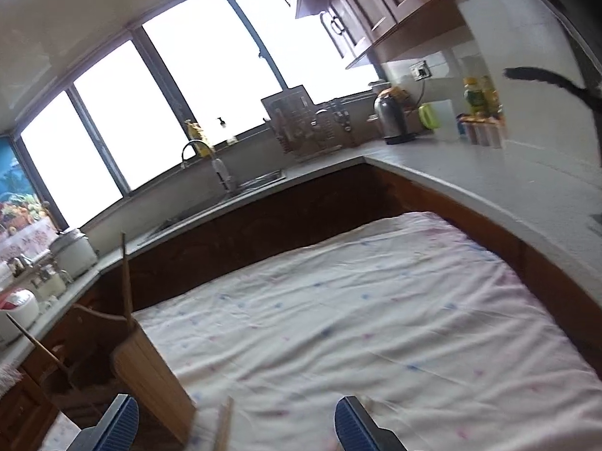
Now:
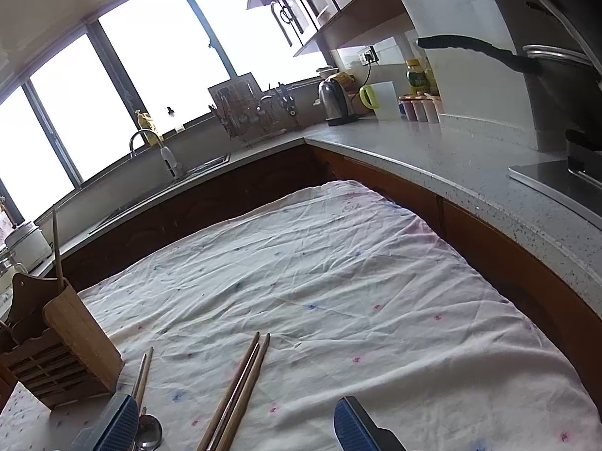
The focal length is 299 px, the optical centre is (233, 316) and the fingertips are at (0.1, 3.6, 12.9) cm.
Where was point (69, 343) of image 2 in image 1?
[140, 396]
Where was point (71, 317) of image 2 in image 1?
[143, 367]
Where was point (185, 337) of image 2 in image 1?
[270, 389]
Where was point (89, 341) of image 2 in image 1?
[161, 392]
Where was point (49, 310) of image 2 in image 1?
[118, 359]
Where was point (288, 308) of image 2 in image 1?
[388, 367]
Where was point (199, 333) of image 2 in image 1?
[286, 386]
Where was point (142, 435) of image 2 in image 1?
out of view
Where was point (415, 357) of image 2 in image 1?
[514, 432]
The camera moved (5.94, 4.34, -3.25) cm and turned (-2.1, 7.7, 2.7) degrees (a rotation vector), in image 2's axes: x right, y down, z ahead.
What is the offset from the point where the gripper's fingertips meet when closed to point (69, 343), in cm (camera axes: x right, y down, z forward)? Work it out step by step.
Same point in image 1: (140, 396)
Lens distortion: large, but it mostly cancels out here
Without the rotation = (140, 396) rotated by (2.1, -7.7, -2.7) degrees = (99, 394)
Shift in y = 394 - 343 = 51 px
Pixels from centre = 394 - 316 = 78 px
Depth = (focal length * move down - pixels from centre * move ahead) / shift = (299 * 4.34 - 78 * (-3.25)) / 51 = (1297.66 - (-253.5)) / 51 = 1551.16 / 51 = 30.4 cm
Right of the camera ≈ -18.7 cm
Down from the camera ≈ 3.0 cm
Offset = (right, down, depth) - fingertips = (-18.7, 3.0, 30.4) - (0.1, 3.6, 12.9) = (-18.8, -0.6, 17.5) cm
Between the fingers? no
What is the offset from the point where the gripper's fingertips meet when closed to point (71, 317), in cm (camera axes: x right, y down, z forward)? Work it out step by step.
Same point in image 1: (143, 367)
Lens distortion: large, but it mostly cancels out here
Without the rotation = (143, 367) rotated by (2.1, -7.7, -2.7) degrees = (100, 363)
Shift in y = 363 - 317 = 46 px
Pixels from centre = 363 - 316 = 47 px
Depth = (focal length * move down - pixels from centre * move ahead) / shift = (299 * 4.34 - 47 * (-3.25)) / 46 = (1297.66 - (-152.75)) / 46 = 1450.41 / 46 = 31.5 cm
Right of the camera ≈ -19.1 cm
Down from the camera ≈ 0.0 cm
Offset = (right, down, depth) - fingertips = (-19.1, 0.0, 31.5) - (0.1, 3.6, 12.9) = (-19.2, -3.6, 18.6) cm
Between the fingers? no
